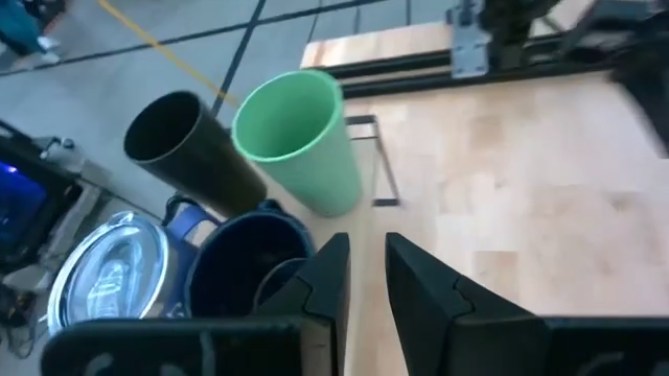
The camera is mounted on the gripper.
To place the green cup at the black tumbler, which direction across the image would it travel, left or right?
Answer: left
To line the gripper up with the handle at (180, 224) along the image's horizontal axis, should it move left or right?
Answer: left
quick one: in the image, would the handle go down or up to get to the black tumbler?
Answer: up
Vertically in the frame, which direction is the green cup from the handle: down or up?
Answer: up
